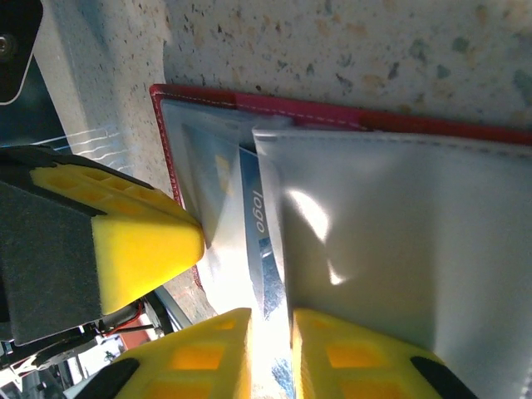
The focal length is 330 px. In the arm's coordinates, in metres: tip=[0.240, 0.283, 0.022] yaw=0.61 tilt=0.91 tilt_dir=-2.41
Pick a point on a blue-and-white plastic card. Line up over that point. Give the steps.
Blue-and-white plastic card: pixel (253, 208)
Going straight down, the gripper lands at: (299, 305)
Gap right in the image ≈ -0.020 m
Gap up in the image ≈ 0.025 m
Image right, in the arm's axes = (cos(yaw), sin(yaw)) = (cos(0.61), sin(0.61)) = (0.820, 0.573)
Image up, in the arm's axes = (-sin(yaw), cos(yaw)) = (-0.573, 0.820)
Move = gap right × image right + gap up × image up = -0.020 × (0.820, 0.573) + 0.025 × (-0.573, 0.820) = (-0.031, 0.009) m
Target = tip + move = (0.240, 0.283) + (-0.031, 0.009) = (0.209, 0.292) m
Distance to move = √((-0.031)² + 0.009²) = 0.032 m
Lined up to begin with (within 0.02 m)? 0.032 ≥ 0.02, so no
